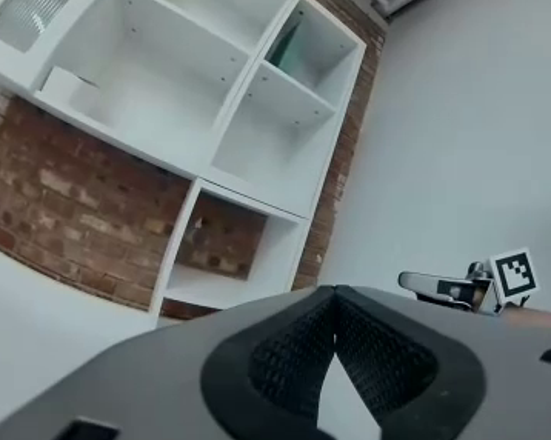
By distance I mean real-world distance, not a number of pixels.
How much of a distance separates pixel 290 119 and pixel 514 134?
0.720 metres

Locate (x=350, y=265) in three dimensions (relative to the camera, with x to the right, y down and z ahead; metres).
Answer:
(0.275, 0.179, 0.854)

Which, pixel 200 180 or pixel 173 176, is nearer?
pixel 200 180

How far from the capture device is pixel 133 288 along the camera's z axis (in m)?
0.728

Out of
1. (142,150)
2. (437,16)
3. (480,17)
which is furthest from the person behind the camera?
(437,16)

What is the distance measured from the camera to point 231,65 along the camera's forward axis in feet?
1.822

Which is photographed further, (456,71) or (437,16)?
(437,16)

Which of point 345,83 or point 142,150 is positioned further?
point 345,83

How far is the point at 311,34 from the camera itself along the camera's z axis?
2.146 ft

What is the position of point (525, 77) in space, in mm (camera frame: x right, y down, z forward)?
(759, -422, 366)

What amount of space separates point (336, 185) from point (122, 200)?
2.634 feet

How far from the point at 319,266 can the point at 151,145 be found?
0.777 metres

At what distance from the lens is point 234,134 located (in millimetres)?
725

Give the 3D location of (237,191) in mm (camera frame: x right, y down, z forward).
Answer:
(-84, -62, 522)

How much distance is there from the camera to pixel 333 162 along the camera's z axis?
0.974 metres

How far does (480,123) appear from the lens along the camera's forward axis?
0.504 metres

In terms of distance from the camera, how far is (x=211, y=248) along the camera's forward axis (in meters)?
0.813

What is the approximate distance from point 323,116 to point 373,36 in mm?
932

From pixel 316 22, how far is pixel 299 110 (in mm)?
321

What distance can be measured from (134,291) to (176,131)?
515 millimetres

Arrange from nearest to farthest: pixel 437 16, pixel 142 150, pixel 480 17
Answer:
pixel 142 150
pixel 480 17
pixel 437 16

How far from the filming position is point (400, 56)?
893mm

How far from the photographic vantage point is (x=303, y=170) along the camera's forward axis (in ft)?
2.163
